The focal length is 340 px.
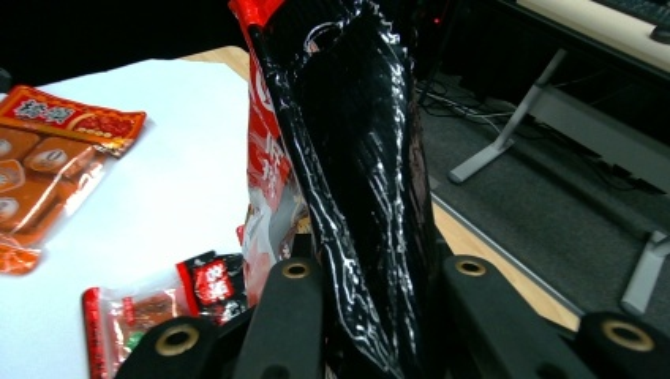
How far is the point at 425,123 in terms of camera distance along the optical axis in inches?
70.88

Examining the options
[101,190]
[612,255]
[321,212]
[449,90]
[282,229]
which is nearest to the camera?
[321,212]

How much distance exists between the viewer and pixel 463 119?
188.2cm

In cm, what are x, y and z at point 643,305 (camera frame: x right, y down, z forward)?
(111.9, 42.0, 123.5)

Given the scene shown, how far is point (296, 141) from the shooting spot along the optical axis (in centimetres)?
8.2

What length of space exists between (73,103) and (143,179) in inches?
7.44

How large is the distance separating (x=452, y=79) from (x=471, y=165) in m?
0.789

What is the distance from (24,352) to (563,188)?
1.918 meters

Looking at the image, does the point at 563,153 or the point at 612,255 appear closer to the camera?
the point at 612,255

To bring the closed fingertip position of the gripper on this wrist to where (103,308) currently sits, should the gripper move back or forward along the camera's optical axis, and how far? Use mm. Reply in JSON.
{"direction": "forward", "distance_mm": 207}

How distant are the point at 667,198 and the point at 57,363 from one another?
239.4 centimetres

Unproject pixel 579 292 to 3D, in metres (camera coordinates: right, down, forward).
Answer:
(0.913, 0.386, 1.271)

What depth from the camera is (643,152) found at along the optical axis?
4.368 ft

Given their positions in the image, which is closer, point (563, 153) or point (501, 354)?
point (501, 354)

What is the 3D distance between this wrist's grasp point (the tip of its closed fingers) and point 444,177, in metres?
1.523

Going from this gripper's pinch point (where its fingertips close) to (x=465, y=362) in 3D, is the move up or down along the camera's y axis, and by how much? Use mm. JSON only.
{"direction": "down", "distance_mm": 27}

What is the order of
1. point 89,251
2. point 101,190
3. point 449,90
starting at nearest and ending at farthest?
point 89,251
point 101,190
point 449,90

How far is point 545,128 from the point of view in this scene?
1.898m

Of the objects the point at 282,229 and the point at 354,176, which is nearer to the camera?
the point at 354,176

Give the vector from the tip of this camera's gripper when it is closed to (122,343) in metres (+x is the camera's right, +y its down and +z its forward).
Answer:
(-0.195, 0.129, 0.187)

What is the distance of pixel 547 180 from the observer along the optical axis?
1.657 meters

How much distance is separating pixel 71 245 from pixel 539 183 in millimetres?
1786

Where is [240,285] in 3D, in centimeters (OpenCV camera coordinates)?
(-9.9, 10.1, 36.4)

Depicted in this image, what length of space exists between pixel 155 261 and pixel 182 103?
0.287m

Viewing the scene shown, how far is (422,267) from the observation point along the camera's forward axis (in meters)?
0.070

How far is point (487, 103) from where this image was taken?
2.016 meters

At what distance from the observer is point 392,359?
6.3 centimetres
